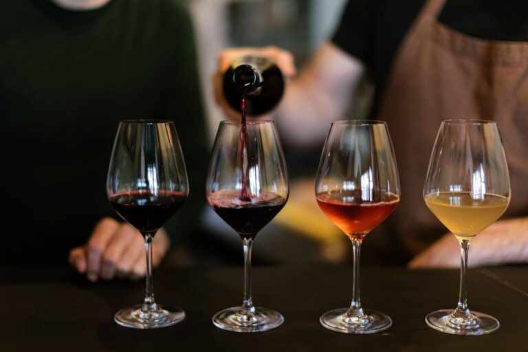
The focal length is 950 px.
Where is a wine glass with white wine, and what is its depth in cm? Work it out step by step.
Pixel: (467, 204)
Opposite edges: (460, 334), (469, 119)
Span in the image = √((469 - 460)² + (334 - 119)²) = 215 px
Real span ≈ 22.0 cm
Distance from the camera = focal length · real span / span in the image = 950 · 22.0 / 215 = 97.2 cm
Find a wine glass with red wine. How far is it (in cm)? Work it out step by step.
Pixel: (357, 203)
Opposite edges: (355, 333), (359, 120)
Span in the image = √((359 - 355)² + (333 - 120)²) = 213 px
Real span ≈ 21.8 cm
Distance from the camera = focal length · real span / span in the image = 950 · 21.8 / 213 = 97.2 cm
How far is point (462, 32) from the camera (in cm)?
144.6
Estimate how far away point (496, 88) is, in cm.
138.9
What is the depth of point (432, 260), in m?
1.245
